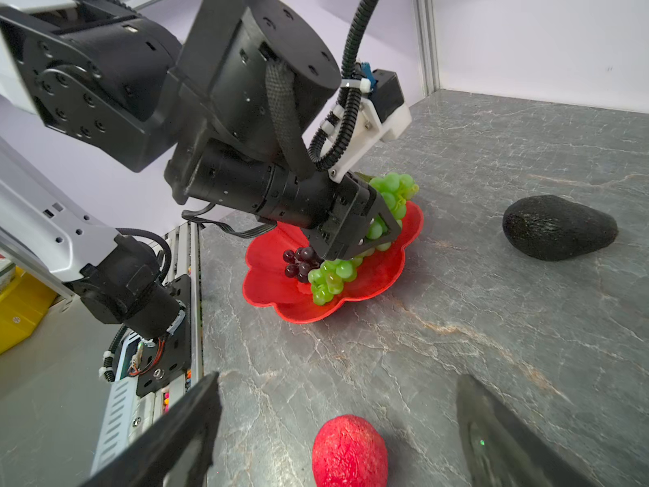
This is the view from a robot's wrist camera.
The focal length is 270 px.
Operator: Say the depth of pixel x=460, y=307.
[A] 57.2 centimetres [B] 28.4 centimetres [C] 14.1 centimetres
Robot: B
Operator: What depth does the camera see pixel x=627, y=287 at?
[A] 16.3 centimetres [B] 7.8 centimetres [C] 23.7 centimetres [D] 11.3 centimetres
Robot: C
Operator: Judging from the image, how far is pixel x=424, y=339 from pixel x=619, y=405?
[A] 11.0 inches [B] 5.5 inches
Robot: B
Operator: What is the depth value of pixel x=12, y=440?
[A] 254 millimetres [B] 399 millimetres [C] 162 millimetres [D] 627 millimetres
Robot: B
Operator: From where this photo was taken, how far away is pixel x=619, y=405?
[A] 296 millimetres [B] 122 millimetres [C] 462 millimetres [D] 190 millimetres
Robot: D
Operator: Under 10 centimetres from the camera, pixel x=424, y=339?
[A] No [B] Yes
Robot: A
